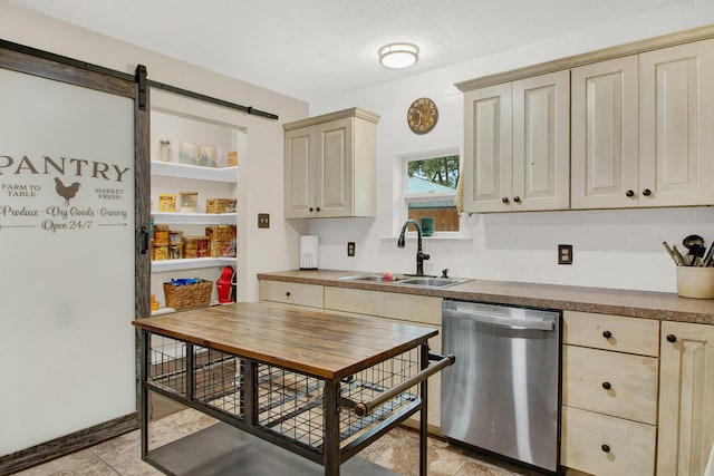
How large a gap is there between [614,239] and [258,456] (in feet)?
7.53

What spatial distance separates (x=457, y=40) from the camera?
282cm

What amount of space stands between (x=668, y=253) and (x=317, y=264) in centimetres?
268

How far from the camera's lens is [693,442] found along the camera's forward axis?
1853mm

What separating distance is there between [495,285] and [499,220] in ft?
1.74

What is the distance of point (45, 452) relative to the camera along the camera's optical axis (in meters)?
2.42

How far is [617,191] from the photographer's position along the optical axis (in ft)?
7.57

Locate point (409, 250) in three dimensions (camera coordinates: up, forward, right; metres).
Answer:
(-0.10, 3.47, 0.43)

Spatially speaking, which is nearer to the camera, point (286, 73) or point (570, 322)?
point (570, 322)

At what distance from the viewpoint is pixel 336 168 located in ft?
11.6

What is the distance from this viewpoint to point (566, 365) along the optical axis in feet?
7.04

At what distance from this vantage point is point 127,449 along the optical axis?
2.55 m

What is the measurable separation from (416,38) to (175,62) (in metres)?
1.72

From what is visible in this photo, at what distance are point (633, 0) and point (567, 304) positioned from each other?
1.71 m

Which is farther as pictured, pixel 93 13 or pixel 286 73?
pixel 286 73

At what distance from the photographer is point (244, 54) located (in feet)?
10.0

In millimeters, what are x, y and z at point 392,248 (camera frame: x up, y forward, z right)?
(-84, 3584, 295)

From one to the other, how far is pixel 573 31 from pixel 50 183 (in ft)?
10.8

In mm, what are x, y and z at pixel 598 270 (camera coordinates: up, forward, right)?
(-197, 2602, 1472)

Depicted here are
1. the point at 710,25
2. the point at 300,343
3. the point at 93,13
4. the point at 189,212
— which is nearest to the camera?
the point at 300,343

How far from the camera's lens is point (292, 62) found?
10.5 ft

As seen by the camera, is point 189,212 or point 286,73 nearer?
point 286,73

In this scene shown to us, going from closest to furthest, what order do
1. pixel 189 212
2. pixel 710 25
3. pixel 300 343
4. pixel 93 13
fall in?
pixel 300 343
pixel 710 25
pixel 93 13
pixel 189 212
